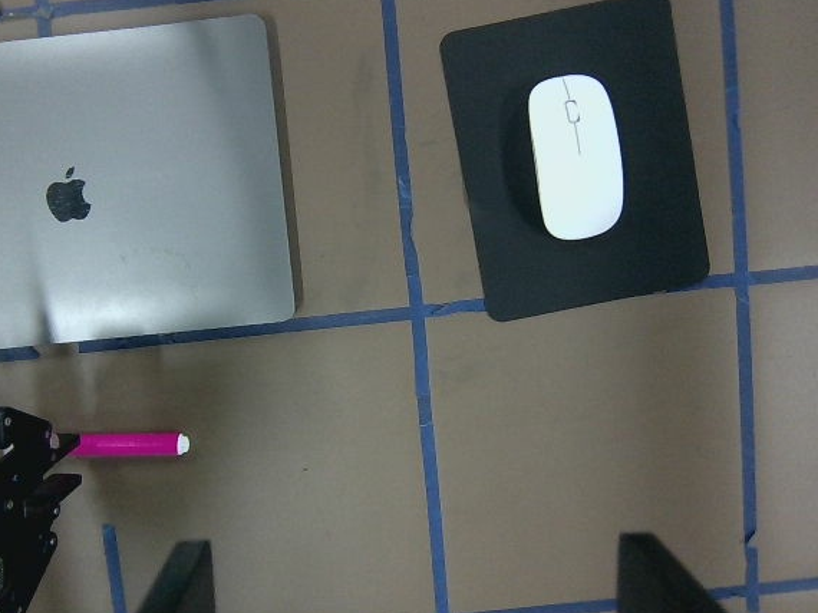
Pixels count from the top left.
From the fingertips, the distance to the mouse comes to thirty-eight centimetres.
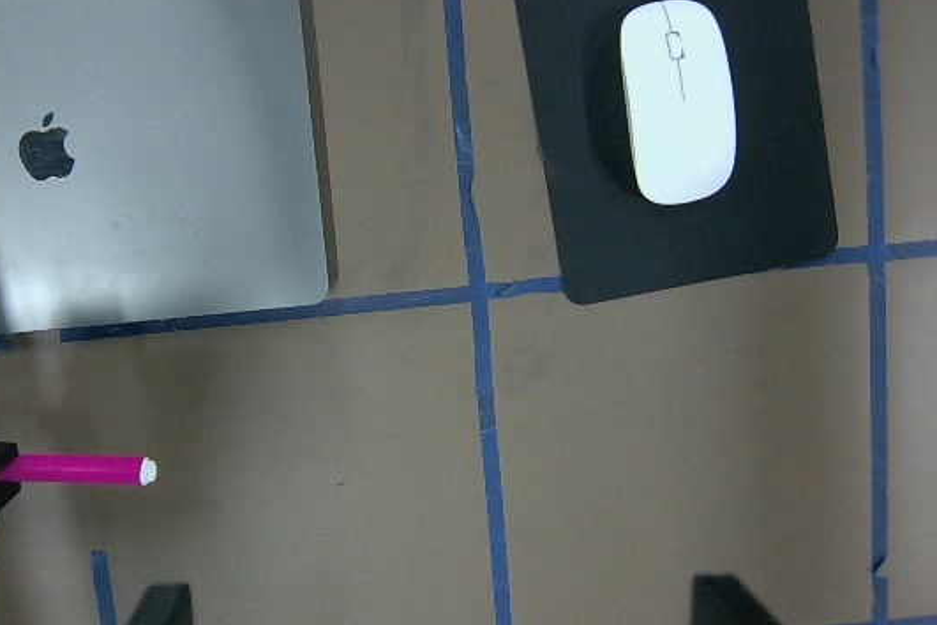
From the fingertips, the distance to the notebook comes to forty centimetres.
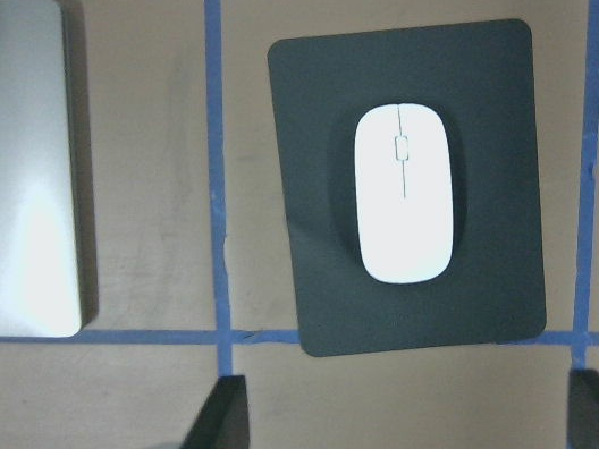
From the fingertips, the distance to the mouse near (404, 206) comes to seventeen centimetres.
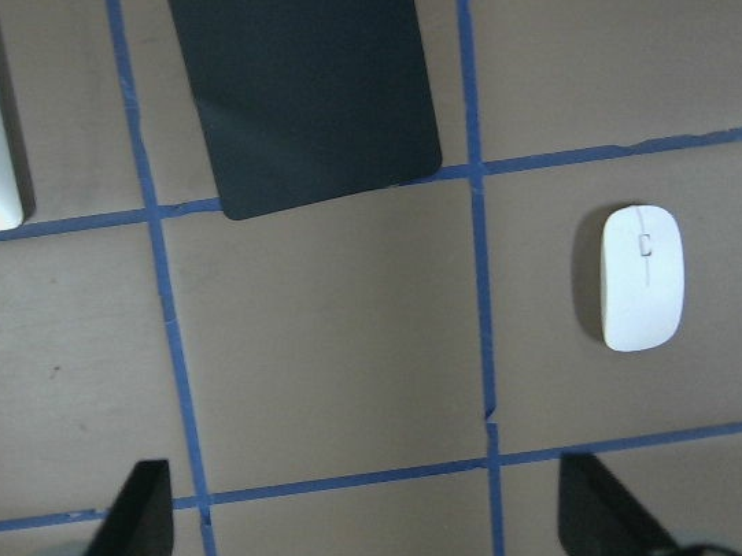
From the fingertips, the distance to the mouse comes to thirty-eight centimetres.
